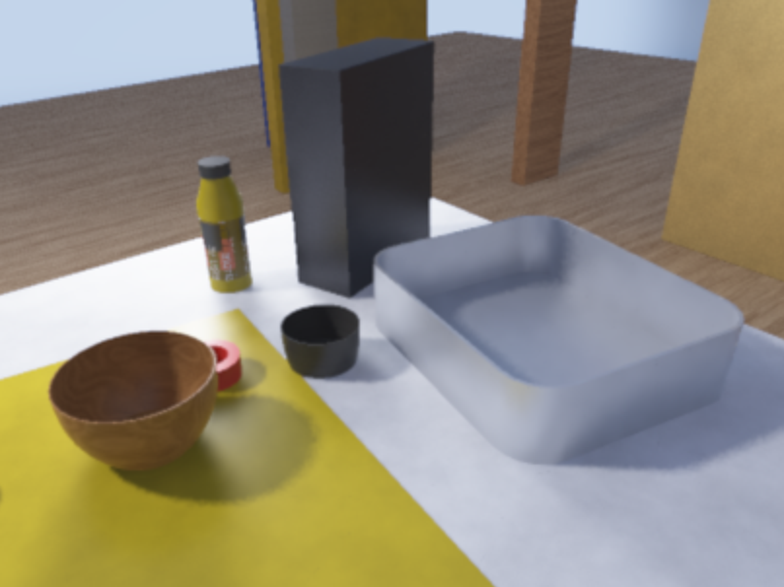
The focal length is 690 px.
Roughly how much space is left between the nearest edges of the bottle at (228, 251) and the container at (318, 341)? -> 123 millimetres
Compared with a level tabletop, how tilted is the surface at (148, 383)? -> 61 deg
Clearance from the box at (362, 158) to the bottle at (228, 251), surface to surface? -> 47 millimetres
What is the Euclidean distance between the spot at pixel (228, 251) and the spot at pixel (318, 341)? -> 141 millimetres
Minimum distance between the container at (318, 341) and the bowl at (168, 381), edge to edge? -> 70 millimetres
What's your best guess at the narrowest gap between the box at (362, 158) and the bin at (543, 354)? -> 41 millimetres
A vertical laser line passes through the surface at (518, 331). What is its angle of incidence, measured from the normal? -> 0 deg
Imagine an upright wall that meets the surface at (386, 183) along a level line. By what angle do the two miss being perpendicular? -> 90 deg
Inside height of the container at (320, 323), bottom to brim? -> 32 millimetres
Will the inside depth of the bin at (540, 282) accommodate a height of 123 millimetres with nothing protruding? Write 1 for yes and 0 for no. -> 0
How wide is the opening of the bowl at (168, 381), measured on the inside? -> 109 millimetres
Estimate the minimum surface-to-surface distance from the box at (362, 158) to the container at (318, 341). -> 74 millimetres
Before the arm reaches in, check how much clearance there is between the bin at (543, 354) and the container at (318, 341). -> 30 millimetres
